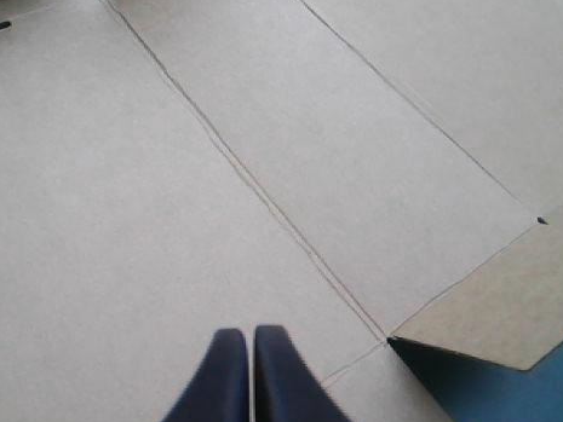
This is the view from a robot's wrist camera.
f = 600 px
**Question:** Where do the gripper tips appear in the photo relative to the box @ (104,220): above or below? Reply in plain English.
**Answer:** In the photo, the gripper tips are below the box @ (104,220).

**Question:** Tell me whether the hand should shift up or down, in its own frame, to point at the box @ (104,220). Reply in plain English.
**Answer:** You'd move down.

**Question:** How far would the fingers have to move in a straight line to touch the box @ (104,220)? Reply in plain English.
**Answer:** The box @ (104,220) is 21.6 centimetres away.

